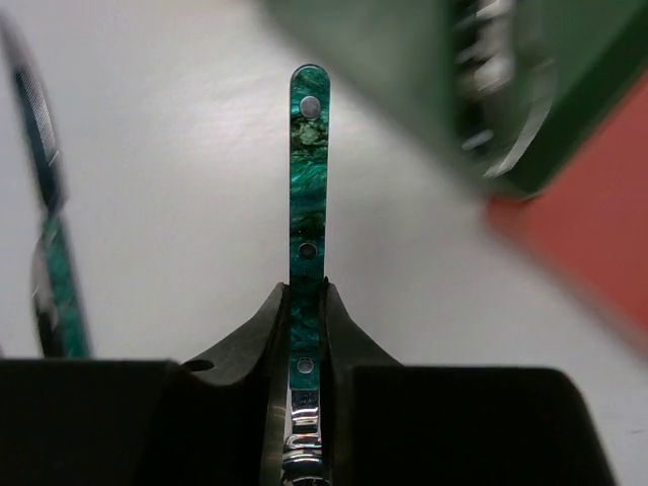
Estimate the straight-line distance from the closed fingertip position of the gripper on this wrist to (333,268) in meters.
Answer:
0.111

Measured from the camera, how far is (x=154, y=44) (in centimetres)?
23.1

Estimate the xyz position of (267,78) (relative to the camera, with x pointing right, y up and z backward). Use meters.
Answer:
(-0.034, 0.102, -0.235)

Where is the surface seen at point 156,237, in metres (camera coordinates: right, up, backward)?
(-0.109, 0.008, -0.256)

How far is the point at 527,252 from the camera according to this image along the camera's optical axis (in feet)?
0.842

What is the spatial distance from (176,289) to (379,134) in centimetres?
16.5

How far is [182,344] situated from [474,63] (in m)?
0.257

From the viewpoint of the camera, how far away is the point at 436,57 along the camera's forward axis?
231 millimetres

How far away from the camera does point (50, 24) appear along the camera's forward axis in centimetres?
22.9

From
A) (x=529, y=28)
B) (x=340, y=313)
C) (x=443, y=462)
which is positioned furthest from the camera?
(x=529, y=28)

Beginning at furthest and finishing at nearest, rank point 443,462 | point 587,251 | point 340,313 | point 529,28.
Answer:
point 587,251, point 529,28, point 340,313, point 443,462

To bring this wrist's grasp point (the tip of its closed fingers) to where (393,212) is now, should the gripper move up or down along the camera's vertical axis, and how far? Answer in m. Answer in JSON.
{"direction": "up", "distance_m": 0.040}

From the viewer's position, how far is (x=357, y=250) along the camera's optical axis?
0.257 m

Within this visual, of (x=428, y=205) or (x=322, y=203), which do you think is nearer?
(x=322, y=203)

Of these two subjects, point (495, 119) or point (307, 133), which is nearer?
point (307, 133)

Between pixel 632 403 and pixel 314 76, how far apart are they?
319 mm

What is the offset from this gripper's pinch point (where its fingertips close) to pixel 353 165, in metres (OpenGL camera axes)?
(0.025, 0.068, -0.097)

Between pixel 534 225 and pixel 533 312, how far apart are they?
6.0 cm

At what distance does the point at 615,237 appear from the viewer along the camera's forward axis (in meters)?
0.252

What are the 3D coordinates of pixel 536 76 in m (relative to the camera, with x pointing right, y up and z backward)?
(0.125, 0.102, -0.231)

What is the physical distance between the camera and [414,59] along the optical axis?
9.11 inches

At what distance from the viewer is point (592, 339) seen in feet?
0.884

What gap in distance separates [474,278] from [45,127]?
0.287m

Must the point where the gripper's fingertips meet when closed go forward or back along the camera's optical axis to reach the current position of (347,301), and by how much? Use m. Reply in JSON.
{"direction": "forward", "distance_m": 0.115}

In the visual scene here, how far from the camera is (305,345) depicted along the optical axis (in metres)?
0.133

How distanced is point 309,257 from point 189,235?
0.150 m
